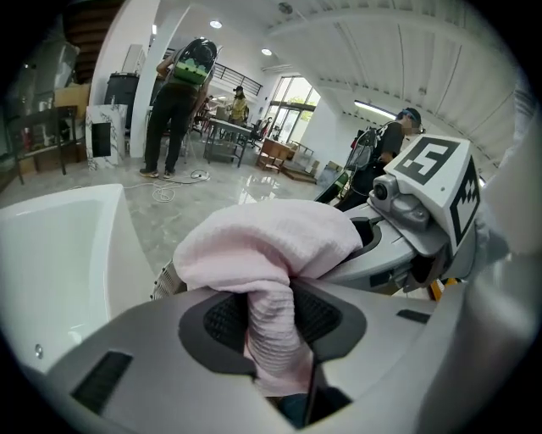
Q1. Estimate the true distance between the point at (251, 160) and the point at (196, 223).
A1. 100.8 in

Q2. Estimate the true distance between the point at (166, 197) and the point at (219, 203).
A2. 21.1 in

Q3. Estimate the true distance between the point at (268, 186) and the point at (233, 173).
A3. 25.9 in

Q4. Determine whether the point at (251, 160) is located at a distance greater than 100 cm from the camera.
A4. yes

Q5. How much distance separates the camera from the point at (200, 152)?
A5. 86.0 in

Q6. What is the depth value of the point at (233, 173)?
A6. 83.8 in

